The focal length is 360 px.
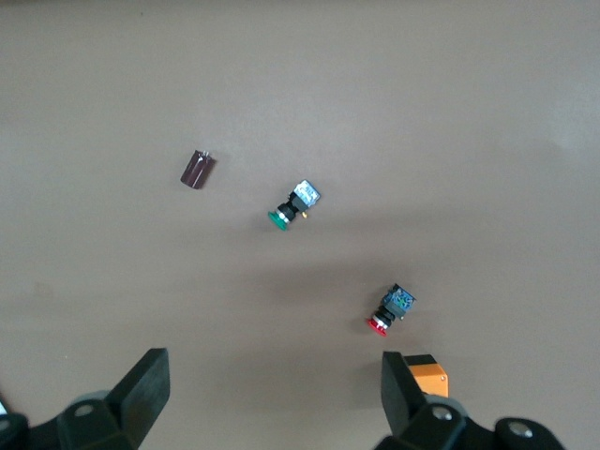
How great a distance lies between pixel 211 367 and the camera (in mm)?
595

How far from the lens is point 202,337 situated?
587 mm

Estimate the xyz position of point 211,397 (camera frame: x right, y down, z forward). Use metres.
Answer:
(-0.152, 0.285, 0.603)

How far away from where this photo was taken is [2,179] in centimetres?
54.8

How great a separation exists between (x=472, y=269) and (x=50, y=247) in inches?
26.26

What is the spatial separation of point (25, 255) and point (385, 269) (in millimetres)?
567

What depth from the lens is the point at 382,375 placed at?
14.5cm

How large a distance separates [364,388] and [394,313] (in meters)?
0.150

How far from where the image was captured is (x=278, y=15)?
20.31 inches

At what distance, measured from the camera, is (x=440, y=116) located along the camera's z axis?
538 mm

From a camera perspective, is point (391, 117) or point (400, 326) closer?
point (391, 117)

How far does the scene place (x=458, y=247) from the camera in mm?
567

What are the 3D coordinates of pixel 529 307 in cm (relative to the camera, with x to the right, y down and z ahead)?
(36.8, 13.2, 58.3)

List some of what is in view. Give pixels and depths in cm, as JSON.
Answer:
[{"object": "table", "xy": [276, 393], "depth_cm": 60.3}]

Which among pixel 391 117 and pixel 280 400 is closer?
pixel 391 117

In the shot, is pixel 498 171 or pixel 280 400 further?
pixel 280 400

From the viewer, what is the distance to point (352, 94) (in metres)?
0.533

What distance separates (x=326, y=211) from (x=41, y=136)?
1.453 feet
